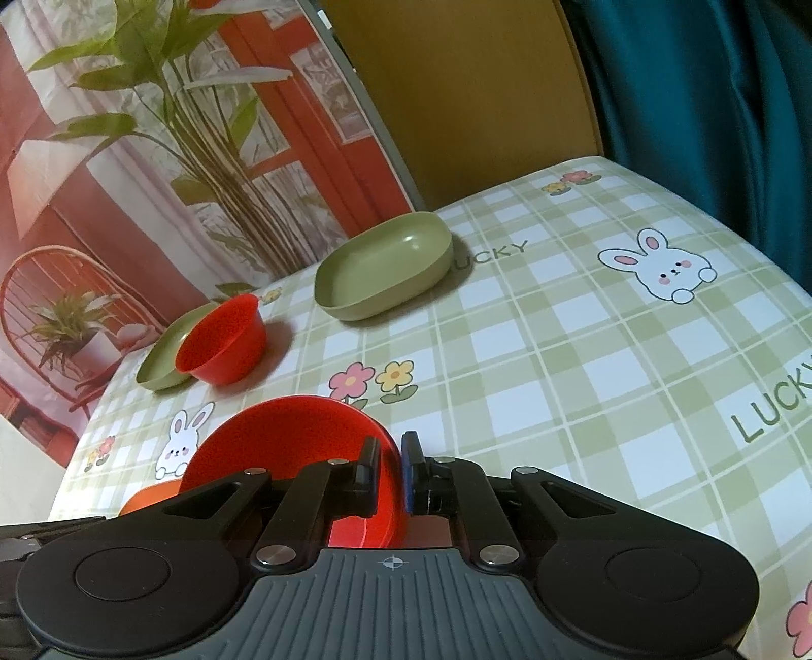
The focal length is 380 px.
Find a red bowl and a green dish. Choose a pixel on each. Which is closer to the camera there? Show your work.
Red bowl: at (238, 340), depth: about 35.0 cm
Green dish: at (404, 255), depth: about 40.0 cm
Depths: 35.0 < 40.0
Closer to the camera: red bowl
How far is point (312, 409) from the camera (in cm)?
18.7
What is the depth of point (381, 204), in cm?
51.2
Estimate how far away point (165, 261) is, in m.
0.555
